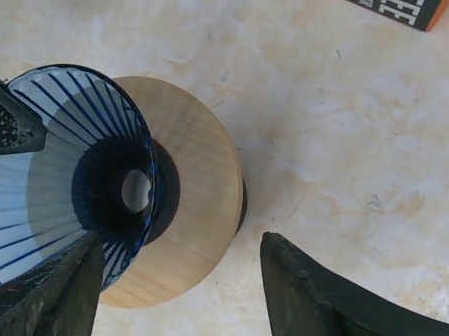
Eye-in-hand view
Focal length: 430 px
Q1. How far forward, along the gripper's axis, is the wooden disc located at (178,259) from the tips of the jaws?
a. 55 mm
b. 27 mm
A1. b

